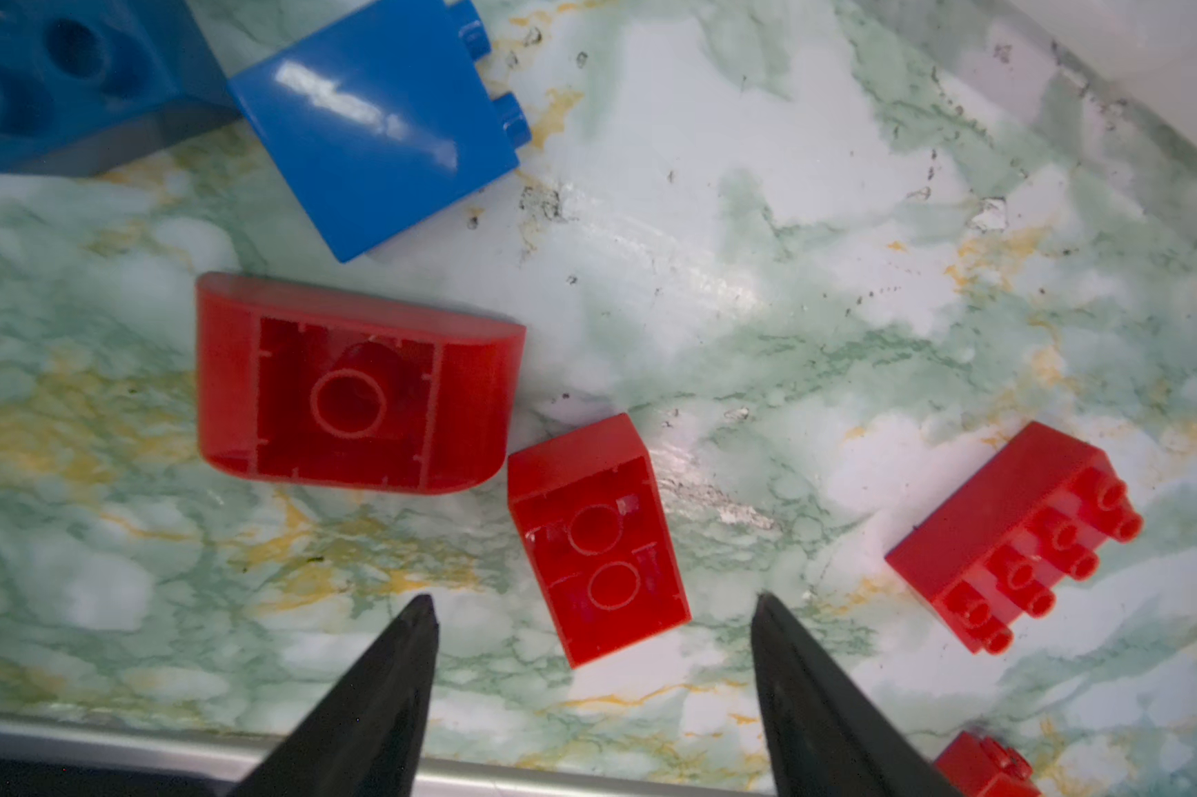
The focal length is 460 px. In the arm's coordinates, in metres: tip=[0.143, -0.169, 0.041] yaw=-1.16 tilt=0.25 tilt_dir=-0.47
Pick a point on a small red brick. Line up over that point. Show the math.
Small red brick: at (601, 544)
Spot straight below the gripper: (571, 559)
Offset right in the picture ≈ 0.007 m
Offset up in the picture ≈ 0.004 m
Picture right, in the arm's axes = (cos(yaw), sin(yaw)) = (cos(-1.16), sin(-1.16)) = (0.399, -0.917)
Picture up, in the arm's axes = (-sin(yaw), cos(yaw)) = (0.917, 0.399)
Move = offset right · picture right + offset up · picture up = 0.007 · (0.399, -0.917) + 0.004 · (0.917, 0.399) = (0.006, -0.005) m
Goal = tip + move = (0.143, -0.169) + (0.006, -0.005) = (0.149, -0.174) m
Distance to move = √(0.006² + (-0.005)²) = 0.008 m
Already lined up (within 0.02 m)? 0.008 < 0.02, so yes
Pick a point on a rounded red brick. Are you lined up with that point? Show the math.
Rounded red brick: at (352, 385)
Spot straight below the gripper: (571, 559)
Offset right in the picture ≈ -0.043 m
Offset up in the picture ≈ 0.043 m
Picture right, in the arm's axes = (cos(yaw), sin(yaw)) = (cos(-1.16), sin(-1.16)) = (0.399, -0.917)
Picture up, in the arm's axes = (-sin(yaw), cos(yaw)) = (0.917, 0.399)
Move = offset right · picture right + offset up · picture up = -0.043 · (0.399, -0.917) + 0.043 · (0.917, 0.399) = (0.022, 0.057) m
Goal = tip + move = (0.143, -0.169) + (0.022, 0.057) = (0.165, -0.112) m
Distance to move = √(0.022² + 0.057²) = 0.061 m
Lined up (within 0.02 m)? 0.061 ≥ 0.02, so no
